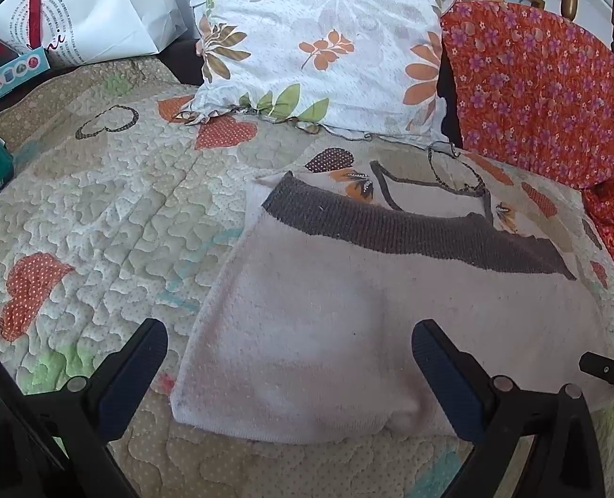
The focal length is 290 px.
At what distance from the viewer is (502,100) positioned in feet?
1.384

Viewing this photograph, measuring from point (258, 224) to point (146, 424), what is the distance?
0.168 m

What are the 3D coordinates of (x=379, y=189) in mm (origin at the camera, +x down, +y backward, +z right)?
(-68, -321, 84)

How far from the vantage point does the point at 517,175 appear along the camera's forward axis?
0.447m

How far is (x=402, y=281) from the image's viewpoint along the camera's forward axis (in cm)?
21.1

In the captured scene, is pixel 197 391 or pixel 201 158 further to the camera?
pixel 201 158

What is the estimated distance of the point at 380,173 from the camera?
0.328 meters

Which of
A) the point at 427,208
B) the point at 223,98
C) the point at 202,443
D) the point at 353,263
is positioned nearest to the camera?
the point at 202,443

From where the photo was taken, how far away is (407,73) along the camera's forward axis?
0.357 metres

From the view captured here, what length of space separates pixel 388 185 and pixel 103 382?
1.108 feet

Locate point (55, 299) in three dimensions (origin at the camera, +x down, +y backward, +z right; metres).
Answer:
(0.043, -0.161, -0.195)

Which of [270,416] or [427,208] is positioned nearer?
[270,416]

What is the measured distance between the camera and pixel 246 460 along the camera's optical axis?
0.432 ft

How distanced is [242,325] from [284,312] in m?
0.030

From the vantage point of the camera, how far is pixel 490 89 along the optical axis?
0.414 meters

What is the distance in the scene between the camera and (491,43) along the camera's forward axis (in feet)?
1.143

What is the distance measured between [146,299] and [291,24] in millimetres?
423

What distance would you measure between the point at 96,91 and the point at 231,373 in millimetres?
572

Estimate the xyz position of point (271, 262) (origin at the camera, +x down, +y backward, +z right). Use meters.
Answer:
(0.010, -0.215, -0.026)

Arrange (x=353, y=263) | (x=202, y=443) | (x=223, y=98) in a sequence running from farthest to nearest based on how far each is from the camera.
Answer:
1. (x=223, y=98)
2. (x=353, y=263)
3. (x=202, y=443)

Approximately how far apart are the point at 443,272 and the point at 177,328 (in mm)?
208

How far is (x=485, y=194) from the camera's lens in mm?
347

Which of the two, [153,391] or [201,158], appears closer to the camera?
[153,391]
